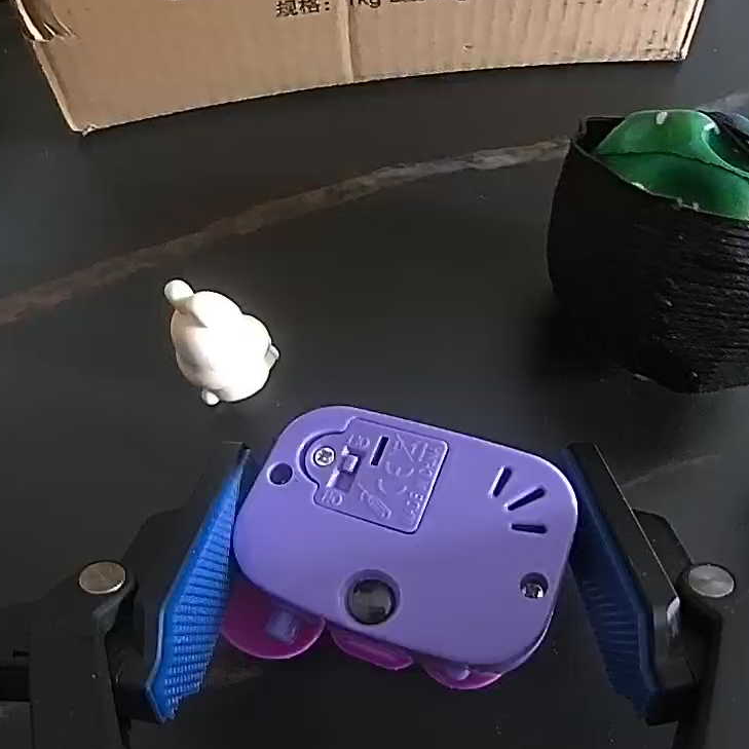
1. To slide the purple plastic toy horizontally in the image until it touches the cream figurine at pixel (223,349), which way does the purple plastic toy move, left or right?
Left
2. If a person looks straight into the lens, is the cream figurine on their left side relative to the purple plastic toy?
No
